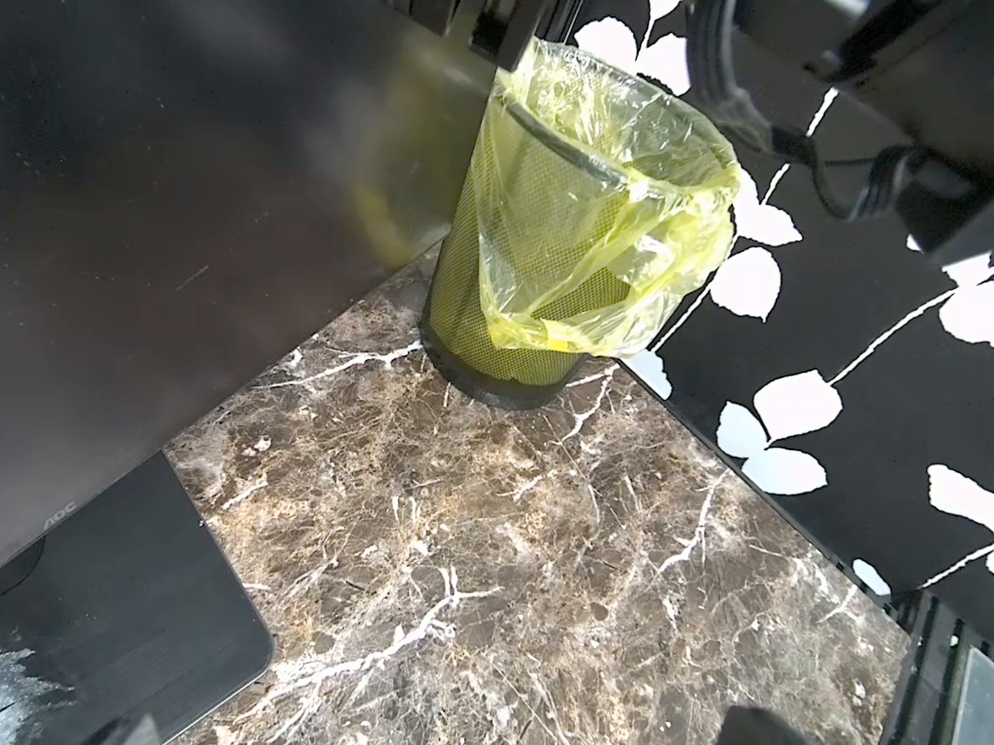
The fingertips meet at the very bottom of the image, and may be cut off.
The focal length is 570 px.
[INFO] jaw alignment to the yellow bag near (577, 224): 11 cm to the right; 2 cm up
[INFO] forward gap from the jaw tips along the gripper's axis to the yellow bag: 38 cm
